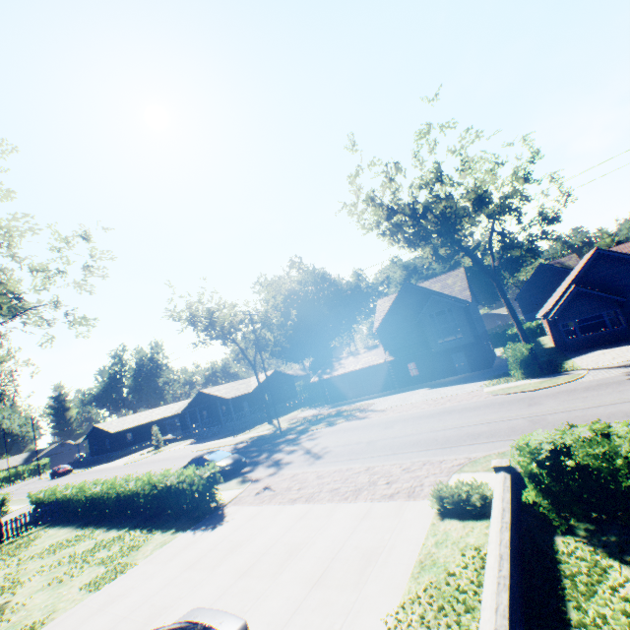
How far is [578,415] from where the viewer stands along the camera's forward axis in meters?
12.8

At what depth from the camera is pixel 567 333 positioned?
1417 inches

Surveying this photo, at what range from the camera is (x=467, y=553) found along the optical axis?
6.94 meters

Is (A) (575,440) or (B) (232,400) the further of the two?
(B) (232,400)

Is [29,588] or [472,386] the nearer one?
[29,588]

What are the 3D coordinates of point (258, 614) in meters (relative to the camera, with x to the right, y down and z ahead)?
(-1.25, 6.62, 6.96)

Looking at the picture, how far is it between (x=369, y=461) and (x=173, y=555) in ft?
27.9

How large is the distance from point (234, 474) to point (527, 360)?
68.2 ft

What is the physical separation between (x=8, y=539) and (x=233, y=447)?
611 inches

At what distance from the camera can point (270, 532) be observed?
10.7m

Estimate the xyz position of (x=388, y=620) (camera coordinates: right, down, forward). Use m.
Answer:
(1.35, 5.64, 5.81)

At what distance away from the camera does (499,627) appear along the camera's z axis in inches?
166

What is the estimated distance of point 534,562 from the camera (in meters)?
6.16

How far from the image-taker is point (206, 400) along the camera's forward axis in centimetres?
4659

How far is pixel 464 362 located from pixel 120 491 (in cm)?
3075

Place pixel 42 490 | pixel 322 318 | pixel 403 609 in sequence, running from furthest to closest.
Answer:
pixel 322 318 > pixel 42 490 > pixel 403 609

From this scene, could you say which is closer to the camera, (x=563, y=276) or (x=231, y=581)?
(x=231, y=581)

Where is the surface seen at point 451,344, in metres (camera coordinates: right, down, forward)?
(13.94, 2.97, 32.22)

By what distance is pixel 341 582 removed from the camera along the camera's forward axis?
7203 mm

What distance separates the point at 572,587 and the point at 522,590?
779mm

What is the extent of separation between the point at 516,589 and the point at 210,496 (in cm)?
1268

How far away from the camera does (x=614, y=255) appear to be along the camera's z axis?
1029 inches

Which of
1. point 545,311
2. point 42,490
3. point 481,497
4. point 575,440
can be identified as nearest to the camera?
point 575,440
